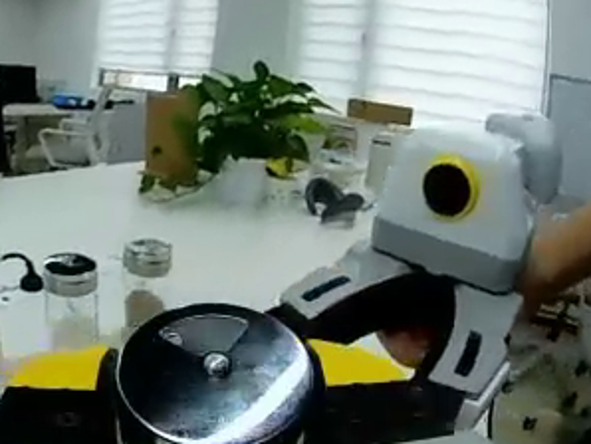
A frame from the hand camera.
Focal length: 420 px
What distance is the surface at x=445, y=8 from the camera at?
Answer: I'd say 219.0 centimetres.
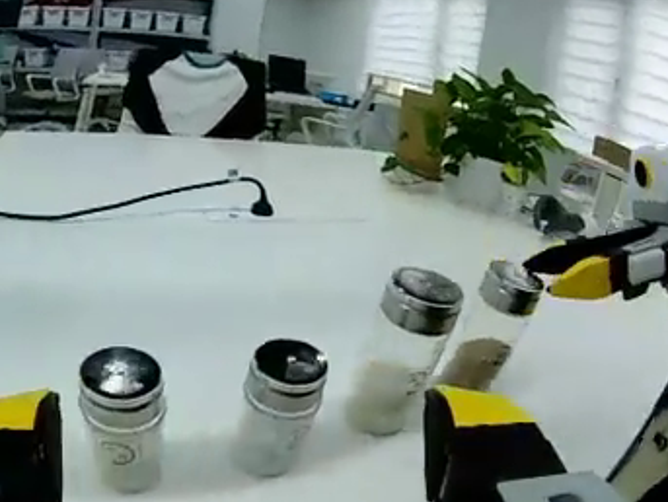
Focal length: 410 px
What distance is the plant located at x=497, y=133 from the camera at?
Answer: I'd say 94.0 centimetres.
